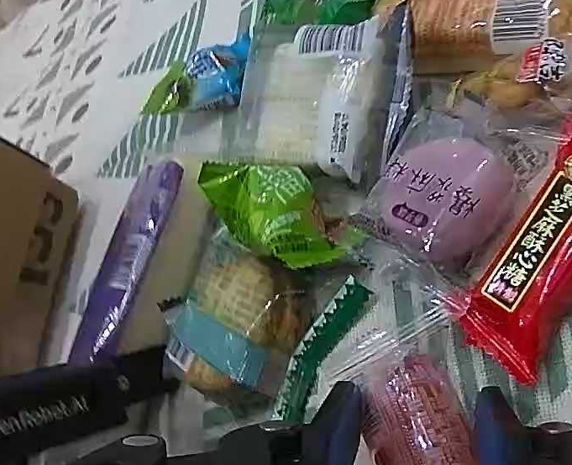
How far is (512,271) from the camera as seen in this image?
0.146m

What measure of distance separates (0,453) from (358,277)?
114mm

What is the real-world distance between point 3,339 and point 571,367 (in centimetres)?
24.4

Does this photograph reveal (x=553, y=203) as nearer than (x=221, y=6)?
Yes

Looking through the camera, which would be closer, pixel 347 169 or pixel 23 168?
pixel 347 169

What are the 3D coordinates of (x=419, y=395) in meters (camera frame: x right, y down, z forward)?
(0.029, 0.036, 0.132)

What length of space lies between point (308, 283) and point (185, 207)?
74mm

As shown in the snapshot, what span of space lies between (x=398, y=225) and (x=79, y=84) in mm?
337

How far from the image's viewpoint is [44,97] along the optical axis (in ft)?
1.621

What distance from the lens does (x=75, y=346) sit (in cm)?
23.7

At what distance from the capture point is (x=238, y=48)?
0.293 metres

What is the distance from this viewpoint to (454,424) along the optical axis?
0.417 ft

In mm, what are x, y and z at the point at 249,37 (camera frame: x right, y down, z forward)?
(-20, -94, 294)

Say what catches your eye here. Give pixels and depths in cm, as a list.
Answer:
- red-orange sachet (429, 464): 12.2 cm

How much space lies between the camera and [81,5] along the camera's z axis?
0.547 metres

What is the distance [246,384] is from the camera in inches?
7.04

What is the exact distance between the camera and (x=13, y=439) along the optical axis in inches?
5.63

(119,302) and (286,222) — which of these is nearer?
(286,222)
